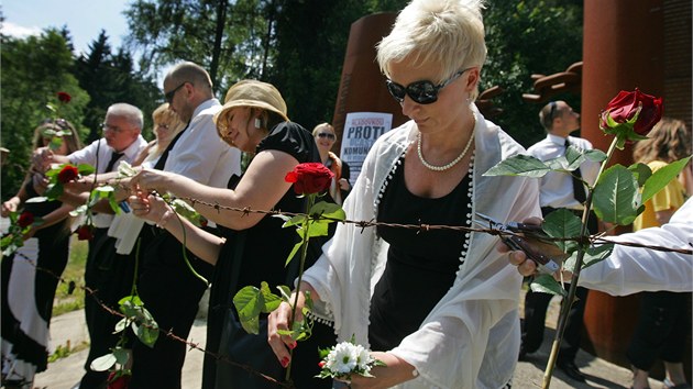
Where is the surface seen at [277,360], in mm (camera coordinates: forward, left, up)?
(1614, 218, -529)

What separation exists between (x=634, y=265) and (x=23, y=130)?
22.2m

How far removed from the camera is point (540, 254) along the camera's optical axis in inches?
43.6

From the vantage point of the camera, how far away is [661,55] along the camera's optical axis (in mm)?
4031

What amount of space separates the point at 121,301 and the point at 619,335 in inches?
154

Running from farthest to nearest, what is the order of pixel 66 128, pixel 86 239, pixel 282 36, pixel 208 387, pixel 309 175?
pixel 282 36, pixel 66 128, pixel 86 239, pixel 208 387, pixel 309 175

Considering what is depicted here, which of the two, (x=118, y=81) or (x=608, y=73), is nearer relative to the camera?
(x=608, y=73)

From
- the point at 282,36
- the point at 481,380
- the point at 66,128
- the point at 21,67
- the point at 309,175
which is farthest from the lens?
the point at 21,67

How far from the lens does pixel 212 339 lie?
206cm

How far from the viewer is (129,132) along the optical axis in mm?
3719

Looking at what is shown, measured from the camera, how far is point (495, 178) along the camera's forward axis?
1.50 meters

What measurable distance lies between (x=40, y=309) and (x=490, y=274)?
3.63 metres

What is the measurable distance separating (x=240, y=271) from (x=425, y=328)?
2.87ft

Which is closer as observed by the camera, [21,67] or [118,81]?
[118,81]

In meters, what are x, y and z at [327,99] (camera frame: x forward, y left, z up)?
(18.58, 0.70, 3.48)

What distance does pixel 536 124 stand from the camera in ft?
61.1

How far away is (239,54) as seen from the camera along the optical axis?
21422mm

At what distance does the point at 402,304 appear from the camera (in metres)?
1.67

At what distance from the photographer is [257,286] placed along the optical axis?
1973 millimetres

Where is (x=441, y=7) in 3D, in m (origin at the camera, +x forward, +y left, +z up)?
(1.47, -0.27, 0.54)

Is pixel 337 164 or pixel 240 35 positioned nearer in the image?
pixel 337 164

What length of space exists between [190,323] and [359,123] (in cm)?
359

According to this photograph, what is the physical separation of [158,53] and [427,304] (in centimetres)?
2153
